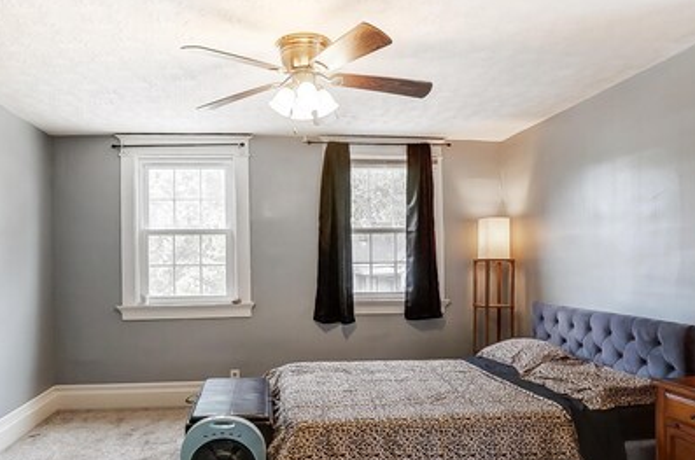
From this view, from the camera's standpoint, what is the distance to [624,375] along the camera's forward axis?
301 centimetres

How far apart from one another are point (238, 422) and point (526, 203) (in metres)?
3.14

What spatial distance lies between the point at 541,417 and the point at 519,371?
85 cm

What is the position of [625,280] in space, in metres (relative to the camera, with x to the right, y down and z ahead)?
(1.75, 0.33, 3.40)

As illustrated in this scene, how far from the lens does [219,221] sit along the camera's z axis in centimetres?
465

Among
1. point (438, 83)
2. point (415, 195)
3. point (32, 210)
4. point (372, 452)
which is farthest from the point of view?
point (415, 195)

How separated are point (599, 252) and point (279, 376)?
7.60 feet

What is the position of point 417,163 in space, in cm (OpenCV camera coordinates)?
(62, -59, 484)

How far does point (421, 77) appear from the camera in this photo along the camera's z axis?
331cm

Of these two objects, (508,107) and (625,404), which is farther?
(508,107)

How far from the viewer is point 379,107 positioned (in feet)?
12.9

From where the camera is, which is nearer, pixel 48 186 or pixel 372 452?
pixel 372 452

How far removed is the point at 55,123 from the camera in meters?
4.12

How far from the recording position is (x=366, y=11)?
95.2 inches

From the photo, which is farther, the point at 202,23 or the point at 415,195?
the point at 415,195

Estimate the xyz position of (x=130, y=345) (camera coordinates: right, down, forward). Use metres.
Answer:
(-1.89, 1.01, 4.46)

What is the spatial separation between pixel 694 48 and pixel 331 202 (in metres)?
2.73

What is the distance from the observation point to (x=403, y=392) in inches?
117

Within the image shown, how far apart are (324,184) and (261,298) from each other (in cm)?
115

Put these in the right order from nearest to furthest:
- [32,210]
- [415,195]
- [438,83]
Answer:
[438,83] < [32,210] < [415,195]

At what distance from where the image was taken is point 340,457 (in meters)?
2.40

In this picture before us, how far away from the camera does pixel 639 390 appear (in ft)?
9.04

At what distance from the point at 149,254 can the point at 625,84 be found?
12.5 ft
